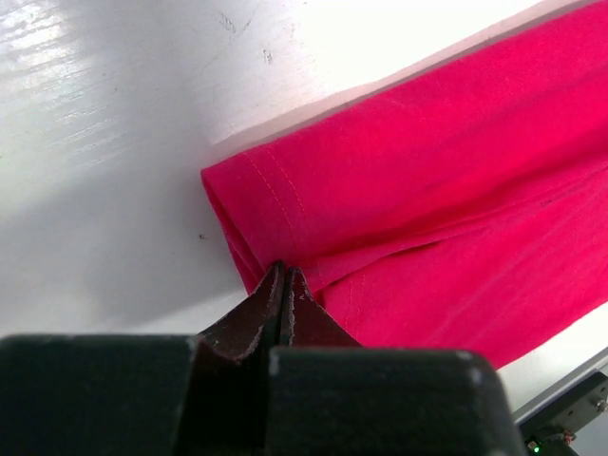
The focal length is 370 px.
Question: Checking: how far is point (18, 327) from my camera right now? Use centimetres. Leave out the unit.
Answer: 12.6

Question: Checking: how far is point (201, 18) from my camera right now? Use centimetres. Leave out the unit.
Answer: 10.6

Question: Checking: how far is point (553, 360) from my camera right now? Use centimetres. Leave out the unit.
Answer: 30.7

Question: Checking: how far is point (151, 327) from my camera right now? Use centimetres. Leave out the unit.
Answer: 14.6

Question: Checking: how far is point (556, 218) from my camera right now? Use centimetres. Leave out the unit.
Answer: 20.7

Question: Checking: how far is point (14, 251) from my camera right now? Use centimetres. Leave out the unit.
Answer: 11.5

